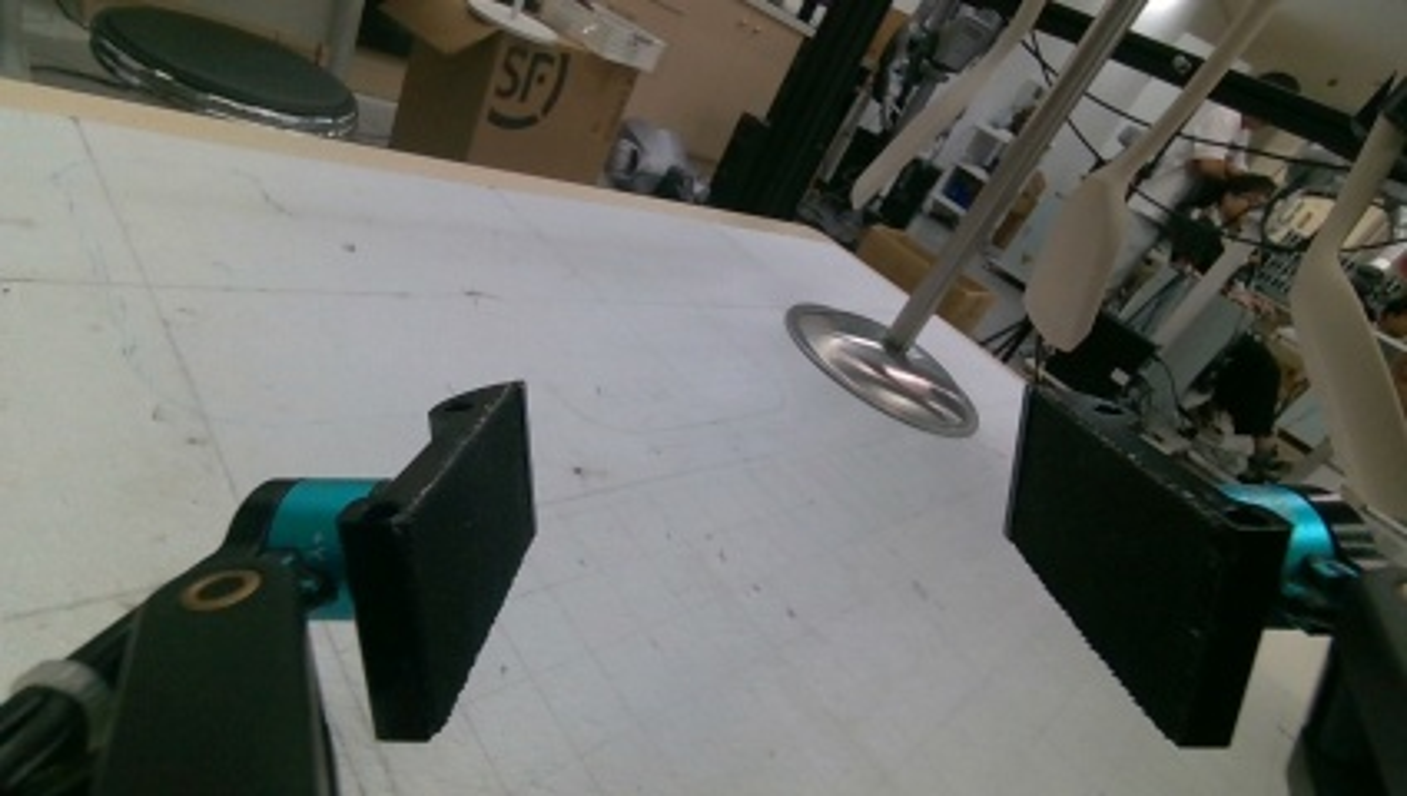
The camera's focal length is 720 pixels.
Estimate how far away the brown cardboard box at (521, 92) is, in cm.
182.4
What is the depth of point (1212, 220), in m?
3.299
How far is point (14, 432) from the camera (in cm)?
17.6
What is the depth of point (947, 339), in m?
0.636
